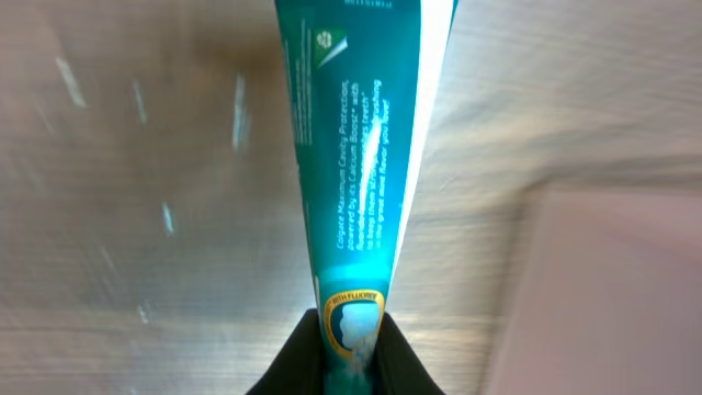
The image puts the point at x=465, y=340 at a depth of twenty-two centimetres.
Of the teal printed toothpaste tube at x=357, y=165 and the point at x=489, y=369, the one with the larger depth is the point at x=489, y=369.
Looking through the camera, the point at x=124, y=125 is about fifteen centimetres away.
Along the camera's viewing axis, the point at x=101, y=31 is fourteen centimetres out.
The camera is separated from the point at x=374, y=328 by seven centimetres.
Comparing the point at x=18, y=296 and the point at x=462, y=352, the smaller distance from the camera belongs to the point at x=18, y=296.
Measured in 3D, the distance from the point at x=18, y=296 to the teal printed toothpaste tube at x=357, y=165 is twenty centimetres.
